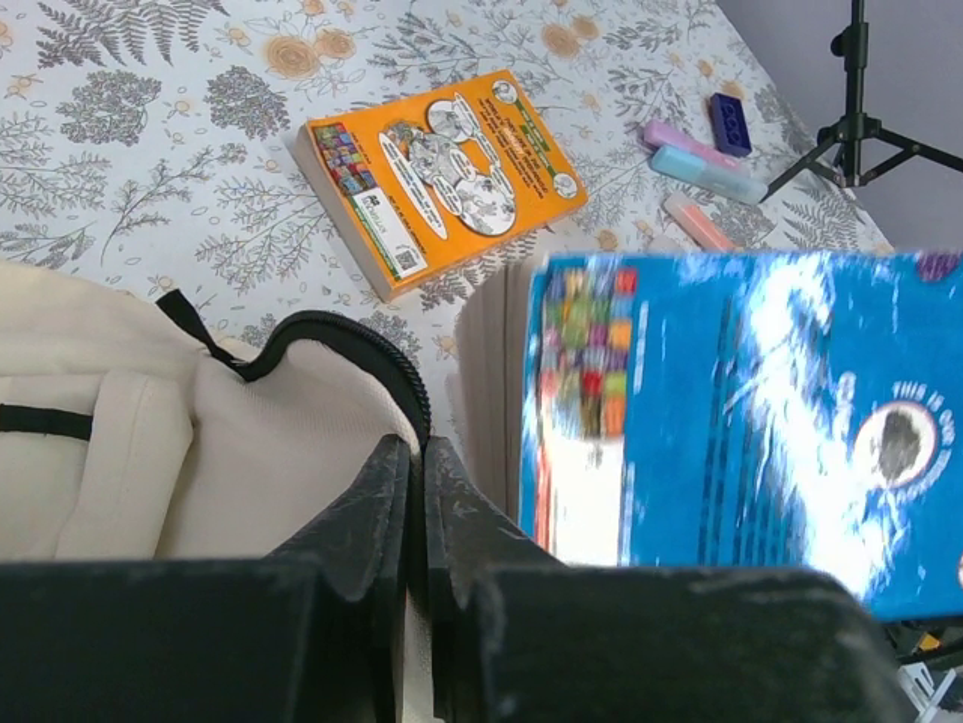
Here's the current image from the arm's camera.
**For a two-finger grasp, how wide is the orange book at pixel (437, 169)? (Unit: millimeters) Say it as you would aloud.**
one hundred thirty millimetres

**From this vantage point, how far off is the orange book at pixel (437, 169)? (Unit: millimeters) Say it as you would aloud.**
four hundred seventy-five millimetres

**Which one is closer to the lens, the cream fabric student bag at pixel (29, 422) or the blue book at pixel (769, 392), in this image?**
the blue book

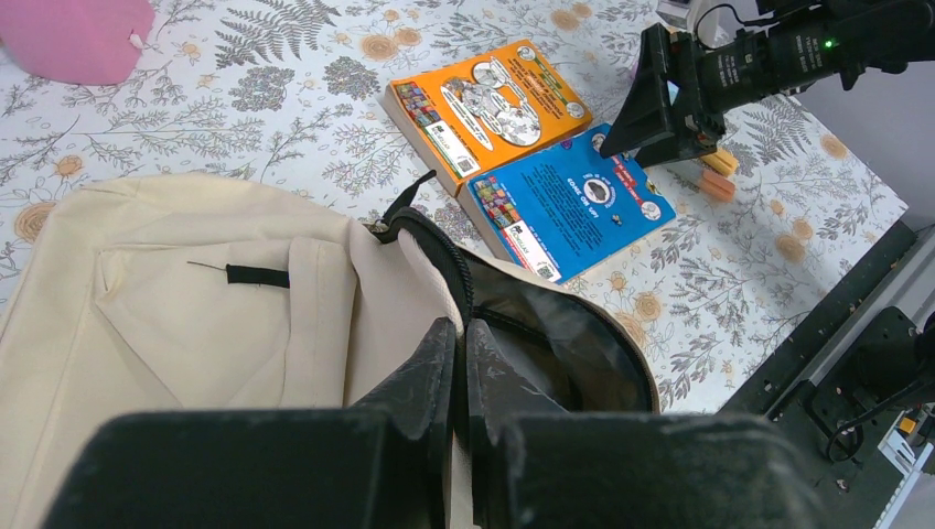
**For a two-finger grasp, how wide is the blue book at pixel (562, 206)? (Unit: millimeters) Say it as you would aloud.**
one hundred twenty-nine millimetres

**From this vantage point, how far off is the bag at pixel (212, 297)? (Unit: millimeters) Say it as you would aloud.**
three hundred twenty millimetres

